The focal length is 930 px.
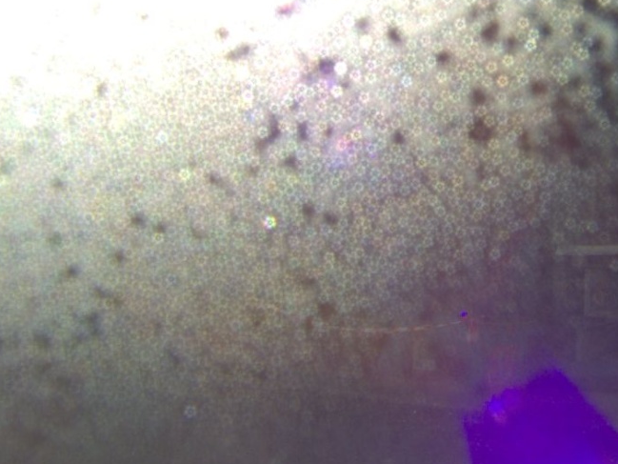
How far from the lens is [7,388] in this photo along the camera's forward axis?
8306 mm

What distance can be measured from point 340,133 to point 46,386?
14966 mm

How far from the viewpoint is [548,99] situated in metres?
21.4

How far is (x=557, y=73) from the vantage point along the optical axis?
1878 cm

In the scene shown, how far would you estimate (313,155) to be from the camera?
26.3 m

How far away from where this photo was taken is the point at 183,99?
2506 centimetres

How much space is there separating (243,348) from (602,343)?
4093 mm

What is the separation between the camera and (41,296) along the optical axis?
10.9 metres

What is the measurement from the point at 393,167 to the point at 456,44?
774cm

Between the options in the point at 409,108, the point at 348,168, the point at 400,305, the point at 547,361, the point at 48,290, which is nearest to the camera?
the point at 547,361

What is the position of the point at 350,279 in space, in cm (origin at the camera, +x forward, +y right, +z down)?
(1467, 68, 72)

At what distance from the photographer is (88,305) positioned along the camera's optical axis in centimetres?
1120

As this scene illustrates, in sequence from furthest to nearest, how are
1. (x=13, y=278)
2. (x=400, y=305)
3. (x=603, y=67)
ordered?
(x=603, y=67)
(x=13, y=278)
(x=400, y=305)

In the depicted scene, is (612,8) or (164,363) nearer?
(164,363)

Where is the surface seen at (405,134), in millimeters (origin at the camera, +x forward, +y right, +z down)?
(24419, 2560, -2453)

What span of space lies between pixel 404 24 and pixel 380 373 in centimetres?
950

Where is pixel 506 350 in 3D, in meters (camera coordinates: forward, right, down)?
(6.35, 1.37, 0.78)

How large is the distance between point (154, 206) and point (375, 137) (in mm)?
7015

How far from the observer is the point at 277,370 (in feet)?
29.4

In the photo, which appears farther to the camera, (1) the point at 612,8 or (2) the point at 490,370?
(1) the point at 612,8

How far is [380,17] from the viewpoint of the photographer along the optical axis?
53.6ft

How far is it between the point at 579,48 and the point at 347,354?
10.5 metres

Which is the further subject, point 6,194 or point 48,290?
point 6,194
